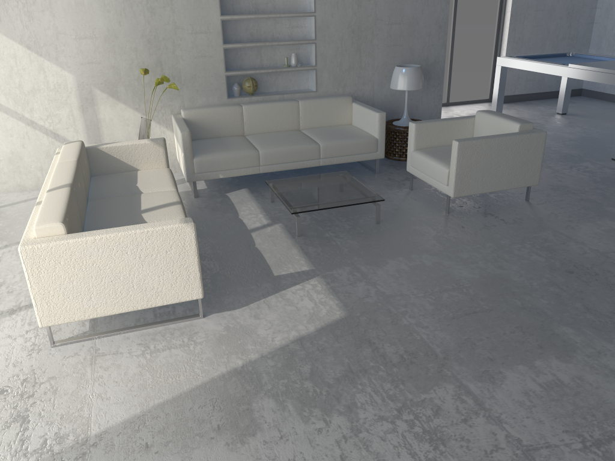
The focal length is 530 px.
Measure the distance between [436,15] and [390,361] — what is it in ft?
14.2

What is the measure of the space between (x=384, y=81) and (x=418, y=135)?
1.42 metres

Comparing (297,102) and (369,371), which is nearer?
(369,371)

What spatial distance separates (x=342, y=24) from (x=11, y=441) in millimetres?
4578

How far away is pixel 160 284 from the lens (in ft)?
8.87

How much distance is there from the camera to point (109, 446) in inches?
82.6

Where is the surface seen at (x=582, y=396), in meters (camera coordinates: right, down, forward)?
(1.18, 0.71, 2.29)

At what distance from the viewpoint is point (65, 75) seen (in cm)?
472

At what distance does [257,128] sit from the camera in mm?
5210

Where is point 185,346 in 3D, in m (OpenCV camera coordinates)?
(-0.62, 0.59, 2.68)

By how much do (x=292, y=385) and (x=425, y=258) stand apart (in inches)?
58.3

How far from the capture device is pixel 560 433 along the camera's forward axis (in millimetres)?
2101

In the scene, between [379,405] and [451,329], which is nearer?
[379,405]

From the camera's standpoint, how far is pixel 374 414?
7.28 feet

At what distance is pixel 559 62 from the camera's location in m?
6.35

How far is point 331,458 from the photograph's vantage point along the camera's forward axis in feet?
6.61

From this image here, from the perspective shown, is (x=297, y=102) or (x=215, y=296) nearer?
(x=215, y=296)

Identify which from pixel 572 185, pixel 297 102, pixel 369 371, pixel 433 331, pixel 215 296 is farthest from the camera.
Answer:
pixel 297 102

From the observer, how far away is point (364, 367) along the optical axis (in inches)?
98.6

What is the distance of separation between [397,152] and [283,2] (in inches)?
75.3

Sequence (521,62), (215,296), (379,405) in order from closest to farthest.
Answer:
(379,405), (215,296), (521,62)

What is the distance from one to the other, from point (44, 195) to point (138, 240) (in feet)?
2.89

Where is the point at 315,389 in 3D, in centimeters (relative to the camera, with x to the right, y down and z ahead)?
(4, 71, 237)
